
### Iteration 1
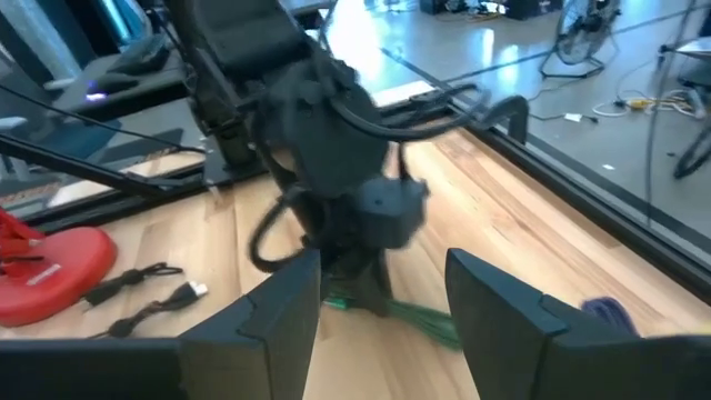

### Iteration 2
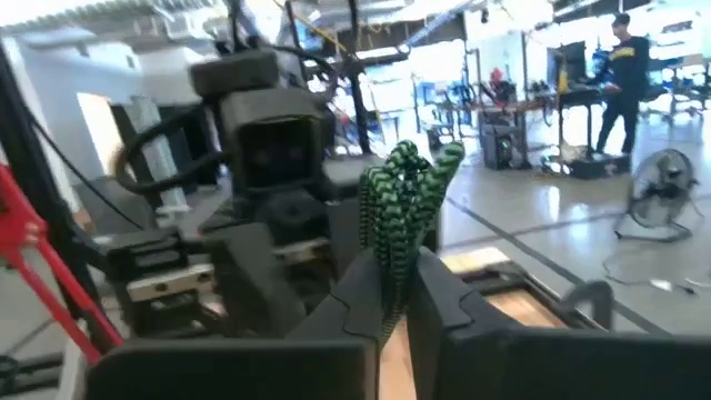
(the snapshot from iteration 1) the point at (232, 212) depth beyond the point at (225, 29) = 278 millimeters.

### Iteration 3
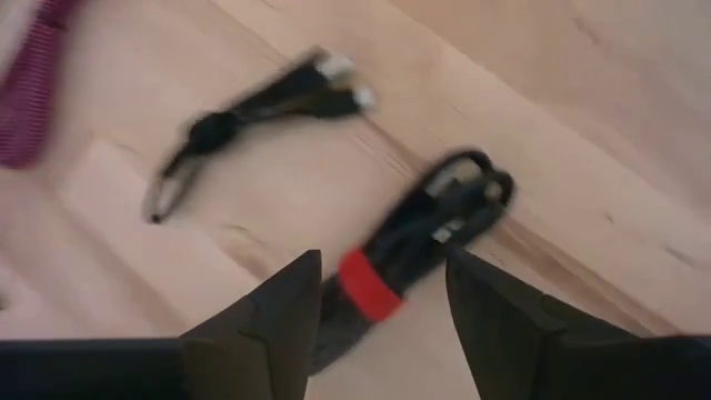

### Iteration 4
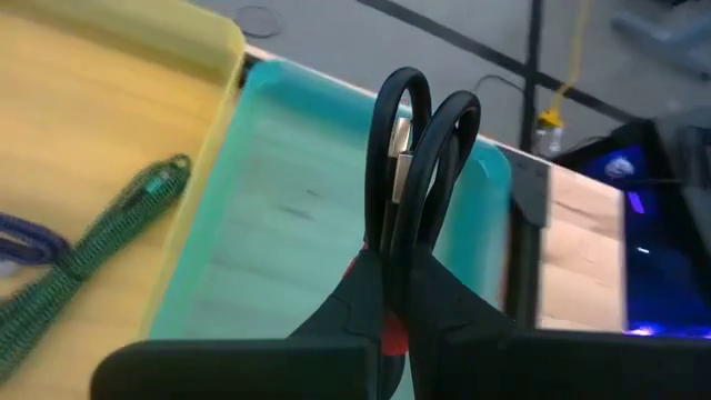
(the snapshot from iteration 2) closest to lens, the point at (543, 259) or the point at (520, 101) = The point at (543, 259).
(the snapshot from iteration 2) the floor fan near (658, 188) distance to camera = 2475 millimeters.
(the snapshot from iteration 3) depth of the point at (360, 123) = 160 millimeters.
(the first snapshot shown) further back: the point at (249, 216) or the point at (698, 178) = The point at (698, 178).
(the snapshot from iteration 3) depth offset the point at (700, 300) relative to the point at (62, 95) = -54 millimeters.
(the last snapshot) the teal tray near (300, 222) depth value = 268 millimeters.
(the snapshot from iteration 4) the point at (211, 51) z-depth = 244 millimeters.
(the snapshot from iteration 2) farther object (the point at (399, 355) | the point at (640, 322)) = The point at (640, 322).
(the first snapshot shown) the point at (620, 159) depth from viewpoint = 1768 millimeters.
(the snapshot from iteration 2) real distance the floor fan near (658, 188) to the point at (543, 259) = 953 millimeters.
